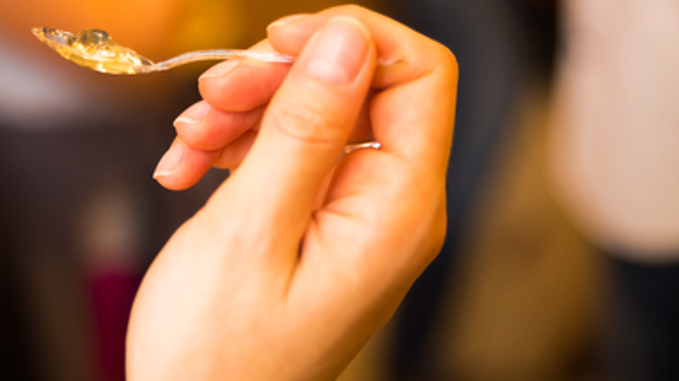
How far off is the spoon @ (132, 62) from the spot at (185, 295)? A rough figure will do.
approx. 7cm
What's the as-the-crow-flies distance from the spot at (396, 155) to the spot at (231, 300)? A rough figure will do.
approx. 6cm
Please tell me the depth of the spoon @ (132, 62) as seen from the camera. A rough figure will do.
approx. 30cm
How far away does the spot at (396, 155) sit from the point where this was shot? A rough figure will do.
approx. 27cm
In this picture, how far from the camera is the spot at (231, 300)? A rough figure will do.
approx. 25cm
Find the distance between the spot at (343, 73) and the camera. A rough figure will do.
approx. 26cm
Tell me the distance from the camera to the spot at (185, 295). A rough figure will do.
approx. 26cm
